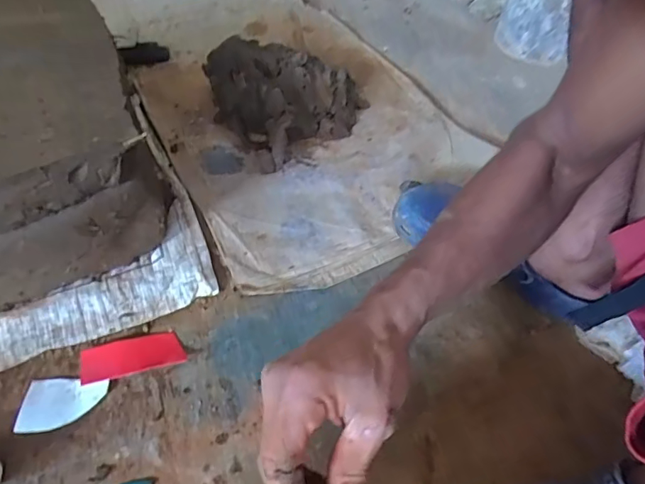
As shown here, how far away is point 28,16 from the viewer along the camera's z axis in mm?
532

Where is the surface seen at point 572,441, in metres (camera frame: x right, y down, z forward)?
(0.253, 0.202, 0.491)

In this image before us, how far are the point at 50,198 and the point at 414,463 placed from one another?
0.44 m

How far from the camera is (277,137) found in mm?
668

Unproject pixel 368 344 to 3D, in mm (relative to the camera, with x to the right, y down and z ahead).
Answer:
(28, 64, 297)

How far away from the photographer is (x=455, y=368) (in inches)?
20.52

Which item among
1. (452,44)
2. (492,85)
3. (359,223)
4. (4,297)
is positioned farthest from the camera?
(452,44)

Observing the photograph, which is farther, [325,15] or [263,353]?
[325,15]

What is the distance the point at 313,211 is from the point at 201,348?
240mm

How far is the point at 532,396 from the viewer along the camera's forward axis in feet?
1.69

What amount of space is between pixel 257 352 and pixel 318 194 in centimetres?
25.1

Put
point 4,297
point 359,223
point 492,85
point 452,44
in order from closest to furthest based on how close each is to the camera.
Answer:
point 4,297, point 359,223, point 492,85, point 452,44

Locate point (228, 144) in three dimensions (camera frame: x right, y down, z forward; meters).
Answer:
(-0.146, -0.152, 0.739)

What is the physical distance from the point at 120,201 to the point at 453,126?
53.2 centimetres

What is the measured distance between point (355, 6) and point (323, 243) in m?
0.64

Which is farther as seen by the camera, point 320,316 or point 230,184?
point 230,184

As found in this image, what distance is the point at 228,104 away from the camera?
0.72 metres

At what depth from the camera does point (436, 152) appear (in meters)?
0.74

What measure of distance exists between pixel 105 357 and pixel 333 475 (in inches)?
13.48

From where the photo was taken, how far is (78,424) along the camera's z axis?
18.61 inches

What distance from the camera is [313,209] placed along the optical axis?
0.66 meters

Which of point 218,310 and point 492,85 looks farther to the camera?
point 492,85

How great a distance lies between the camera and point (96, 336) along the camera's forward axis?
529 millimetres
